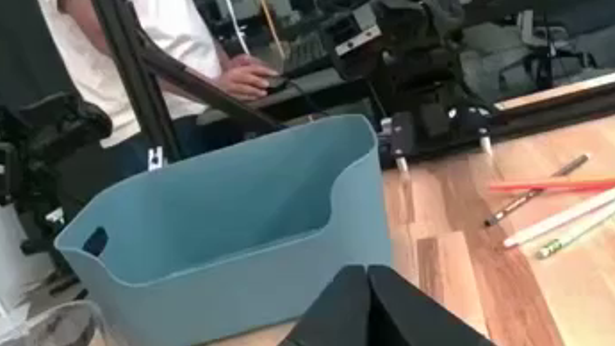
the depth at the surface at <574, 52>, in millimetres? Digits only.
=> 3191
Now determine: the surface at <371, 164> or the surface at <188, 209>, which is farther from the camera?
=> surface at <188, 209>
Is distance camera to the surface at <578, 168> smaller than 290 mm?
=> nope
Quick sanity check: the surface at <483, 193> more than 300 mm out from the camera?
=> yep
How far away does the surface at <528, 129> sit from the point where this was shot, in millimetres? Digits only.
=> 731
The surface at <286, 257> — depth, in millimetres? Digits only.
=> 446
